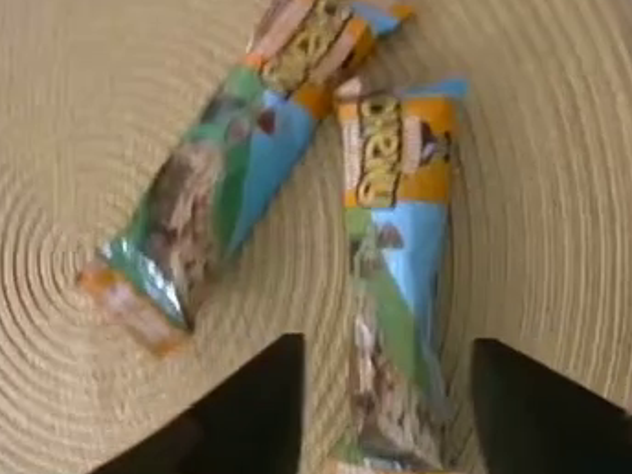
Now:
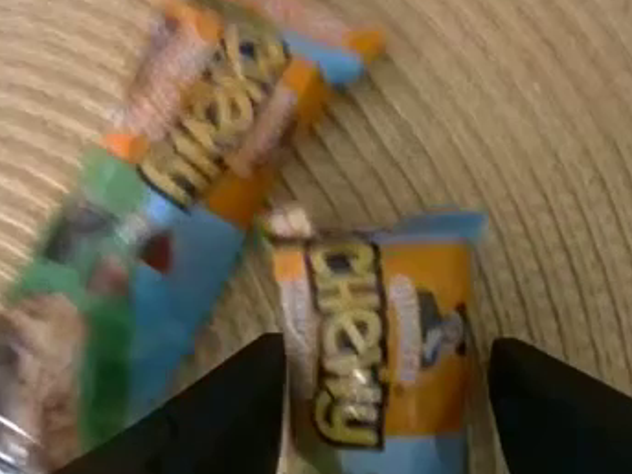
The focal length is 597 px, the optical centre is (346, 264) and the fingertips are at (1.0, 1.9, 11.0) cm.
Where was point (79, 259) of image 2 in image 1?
[222, 122]
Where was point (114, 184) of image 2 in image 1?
[244, 82]
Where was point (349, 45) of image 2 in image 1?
[391, 12]
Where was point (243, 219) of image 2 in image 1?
[317, 110]
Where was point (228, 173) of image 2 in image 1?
[310, 80]
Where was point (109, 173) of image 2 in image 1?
[241, 75]
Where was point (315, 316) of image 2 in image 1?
[361, 140]
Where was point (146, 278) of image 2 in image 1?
[258, 135]
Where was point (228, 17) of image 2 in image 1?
out of view
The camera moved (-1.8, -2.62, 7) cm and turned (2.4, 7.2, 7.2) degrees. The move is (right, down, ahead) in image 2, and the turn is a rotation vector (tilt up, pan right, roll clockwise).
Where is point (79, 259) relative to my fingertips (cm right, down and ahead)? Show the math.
In image 1: (222, 122)
Lens distortion: small
With the camera's turn undone = (222, 122) rotated by (-2.4, -7.2, -7.2) degrees = (127, 165)
Shift in y = 165 - 259 = -94 px
Pixels from centre = 165 - 264 = -99 px
Depth = (focal length · move down - pixels from centre · move ahead) / shift = (597 · (-2.62) - (-99) · 7) / (-94) = (-1564.14 - (-693)) / (-94) = -871.14 / (-94) = 9.3 cm
Right of the camera = (x - centre x) · depth / focal length = (79 - 346) · 9.3 / 597 = -4.2 cm
Down from the camera = (y - centre y) · depth / focal length = (259 - 264) · 9.3 / 597 = -0.1 cm
From the fingertips = (right, down, depth) - fingertips = (-4.2, -0.1, 9.3) - (1.0, 1.9, 11.0) = (-5.2, -2.0, -1.7) cm
If I closed now, would that point be between the fingertips? no
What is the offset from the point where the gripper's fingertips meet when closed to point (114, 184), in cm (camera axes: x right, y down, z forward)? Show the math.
In image 1: (244, 82)
Lens distortion: small
With the camera's turn undone = (244, 82) rotated by (-2.4, -7.2, -7.2) degrees = (145, 123)
Shift in y = 123 - 184 = -61 px
Pixels from centre = 123 - 264 = -141 px
Depth = (focal length · move down - pixels from centre · move ahead) / shift = (597 · (-2.62) - (-141) · 7) / (-61) = (-1564.14 - (-987)) / (-61) = -577.14 / (-61) = 9.5 cm
Right of the camera = (x - centre x) · depth / focal length = (114 - 346) · 9.5 / 597 = -3.7 cm
Down from the camera = (y - centre y) · depth / focal length = (184 - 264) · 9.5 / 597 = -1.3 cm
From the fingertips = (right, down, depth) - fingertips = (-3.7, -1.3, 9.5) - (1.0, 1.9, 11.0) = (-4.7, -3.2, -1.5) cm
If I closed now, would that point be between the fingertips? no
